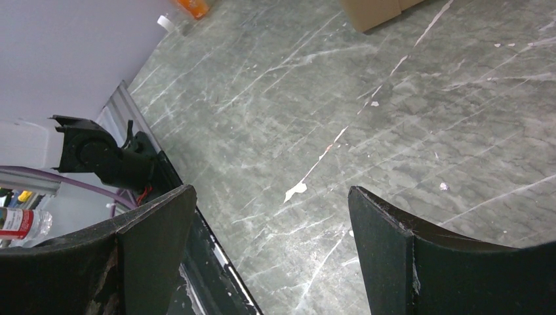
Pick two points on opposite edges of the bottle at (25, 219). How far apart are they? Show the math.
Physical size ~ 6.3 cm
Endpoints: (25, 239), (26, 209)
Size in pixels = sqrt((26 - 25)**2 + (239 - 209)**2) = 30 px
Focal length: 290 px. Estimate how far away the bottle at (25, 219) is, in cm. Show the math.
Distance from the camera = focal length * physical size / size in pixels = 290 * 6.3 / 30 = 60.9 cm
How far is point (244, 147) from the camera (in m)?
0.399
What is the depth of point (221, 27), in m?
0.517
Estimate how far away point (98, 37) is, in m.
0.581
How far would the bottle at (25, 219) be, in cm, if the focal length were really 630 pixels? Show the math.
Distance from the camera = focal length * physical size / size in pixels = 630 * 6.3 / 30 = 132.3 cm
